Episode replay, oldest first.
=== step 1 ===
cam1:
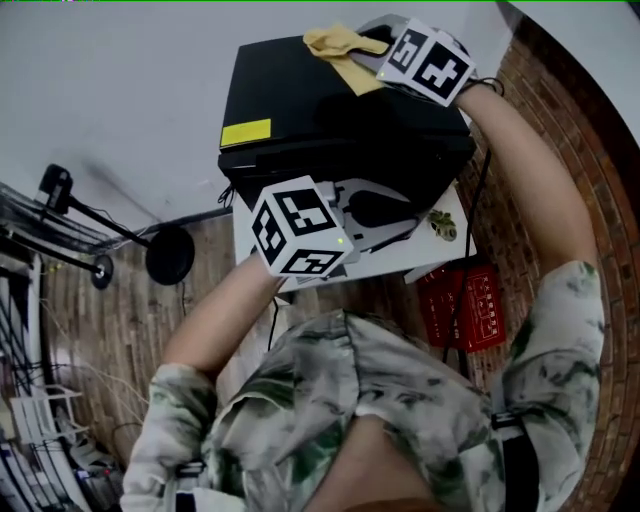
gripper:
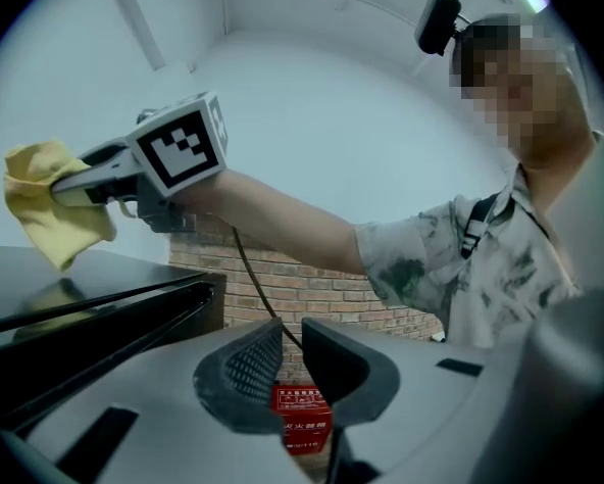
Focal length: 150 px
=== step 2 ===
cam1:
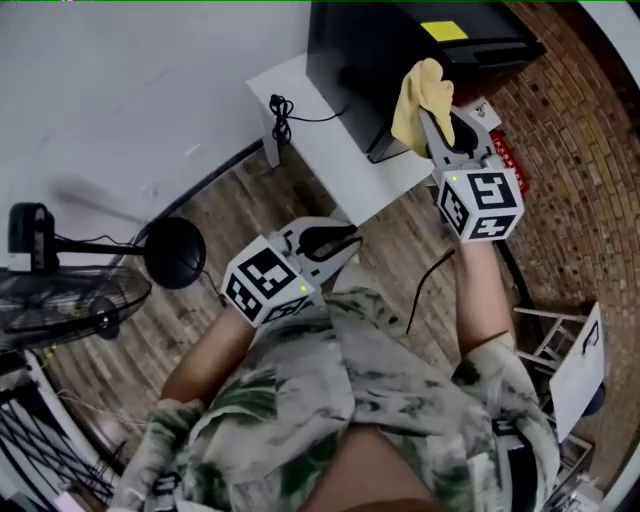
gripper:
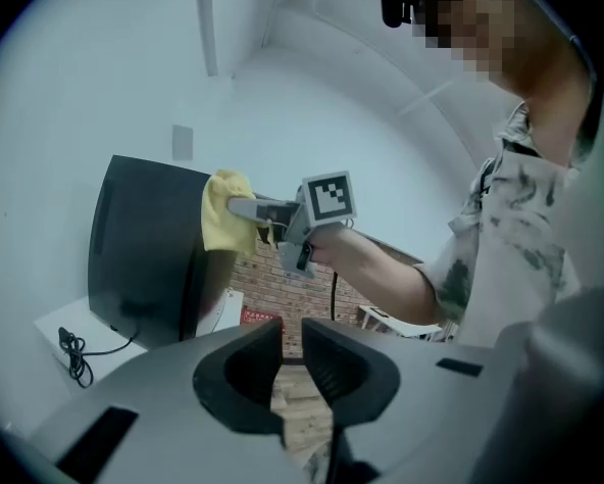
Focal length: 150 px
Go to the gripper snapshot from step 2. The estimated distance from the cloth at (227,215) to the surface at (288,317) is 51.1 inches.
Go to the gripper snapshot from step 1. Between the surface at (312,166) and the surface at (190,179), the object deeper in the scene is the surface at (312,166).
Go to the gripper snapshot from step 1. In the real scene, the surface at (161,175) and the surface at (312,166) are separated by 24.3 inches, point to point.
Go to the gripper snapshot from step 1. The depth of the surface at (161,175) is 3.6 inches.
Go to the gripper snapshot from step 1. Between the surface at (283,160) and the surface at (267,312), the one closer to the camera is the surface at (283,160).
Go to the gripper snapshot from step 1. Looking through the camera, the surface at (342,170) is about 25.5 inches away.
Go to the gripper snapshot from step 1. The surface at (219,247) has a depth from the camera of 27.7 inches.
